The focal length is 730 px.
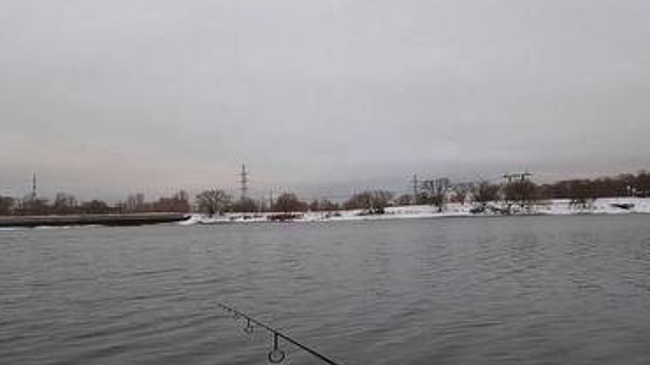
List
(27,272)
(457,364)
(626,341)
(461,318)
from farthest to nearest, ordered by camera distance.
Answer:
(27,272)
(461,318)
(626,341)
(457,364)

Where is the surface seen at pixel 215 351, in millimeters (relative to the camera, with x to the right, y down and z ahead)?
(-1745, 2696, 11386)

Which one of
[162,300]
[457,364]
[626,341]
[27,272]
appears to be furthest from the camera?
[27,272]

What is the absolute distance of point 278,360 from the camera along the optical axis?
1059 cm

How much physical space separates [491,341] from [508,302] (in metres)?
5.28

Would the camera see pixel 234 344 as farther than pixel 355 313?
No

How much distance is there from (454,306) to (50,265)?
71.8 feet

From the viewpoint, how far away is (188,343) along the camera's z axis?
1217cm

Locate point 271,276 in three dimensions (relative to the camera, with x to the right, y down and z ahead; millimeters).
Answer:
(-1925, 3360, 25876)

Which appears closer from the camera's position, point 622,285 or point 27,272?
point 622,285

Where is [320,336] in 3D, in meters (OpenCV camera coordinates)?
(-0.09, 2.75, 12.98)

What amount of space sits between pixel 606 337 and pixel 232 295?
10238 mm

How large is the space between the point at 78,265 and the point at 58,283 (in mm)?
9039

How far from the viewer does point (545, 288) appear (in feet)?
66.5

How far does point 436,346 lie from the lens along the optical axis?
1179cm

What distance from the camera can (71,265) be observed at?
32.0 meters

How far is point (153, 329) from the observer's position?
13.7 m

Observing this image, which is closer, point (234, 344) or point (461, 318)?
point (234, 344)

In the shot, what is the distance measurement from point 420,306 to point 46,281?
1374 cm

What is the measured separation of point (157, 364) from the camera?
10.4 m

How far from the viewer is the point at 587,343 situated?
1217 cm

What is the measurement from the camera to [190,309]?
16.4 metres

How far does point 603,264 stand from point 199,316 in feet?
61.3
